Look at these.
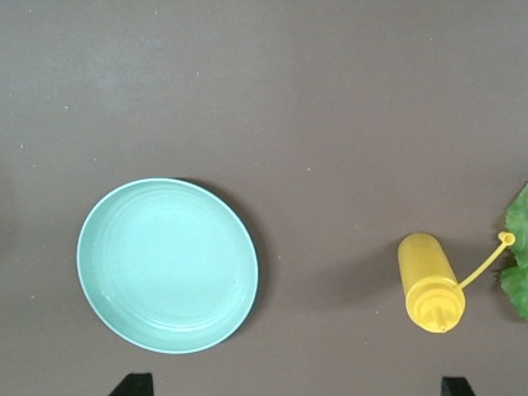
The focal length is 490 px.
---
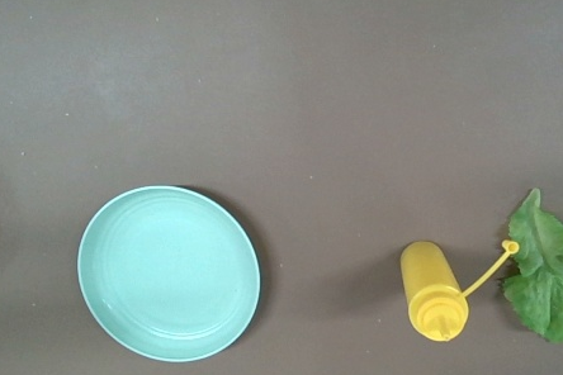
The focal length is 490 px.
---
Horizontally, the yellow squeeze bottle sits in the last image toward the right.
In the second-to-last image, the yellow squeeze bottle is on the right.
